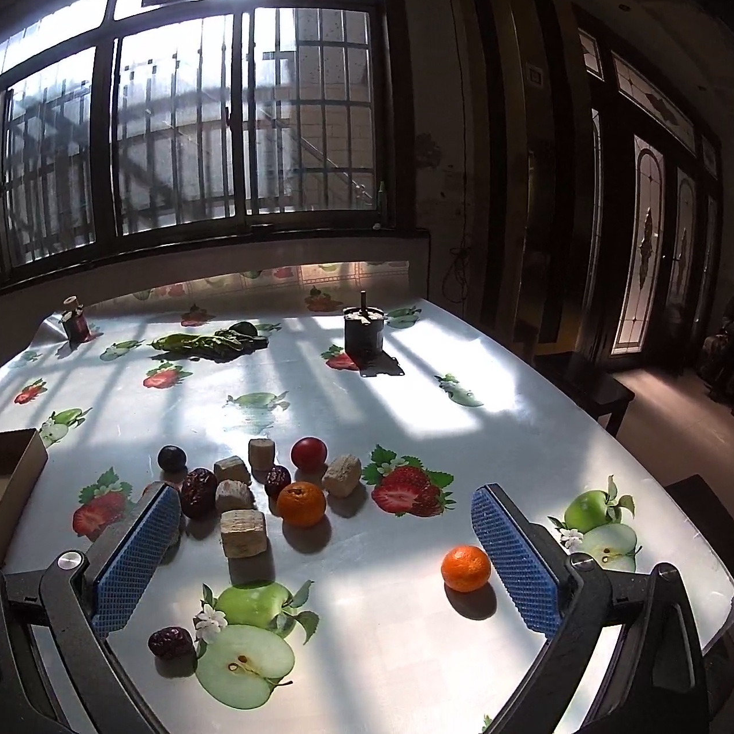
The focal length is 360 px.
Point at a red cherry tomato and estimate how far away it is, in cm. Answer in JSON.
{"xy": [309, 453], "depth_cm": 29.3}
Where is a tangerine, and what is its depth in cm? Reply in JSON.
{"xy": [466, 565], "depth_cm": 18.0}
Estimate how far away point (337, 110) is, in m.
1.239
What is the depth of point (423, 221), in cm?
134.1
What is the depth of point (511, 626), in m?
0.158
